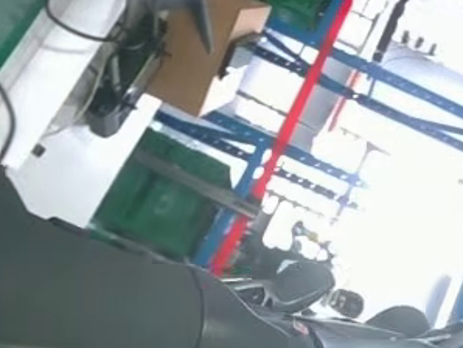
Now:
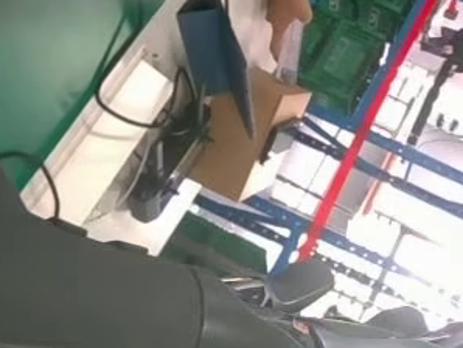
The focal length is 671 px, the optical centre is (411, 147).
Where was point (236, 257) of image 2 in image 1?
[201, 174]
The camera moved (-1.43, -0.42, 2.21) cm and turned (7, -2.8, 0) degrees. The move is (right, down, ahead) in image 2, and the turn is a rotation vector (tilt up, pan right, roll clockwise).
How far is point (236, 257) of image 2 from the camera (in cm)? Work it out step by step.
Match in image 1: (201, 174)
Lens distortion: small
Corrected for the turn = (201, 174) rotated by (-7, 2.8, 0) degrees = (234, 256)
Disparity in x = 234 − 236 = -2 px, too small to triangulate
Estimated depth ≈ 269.1 cm
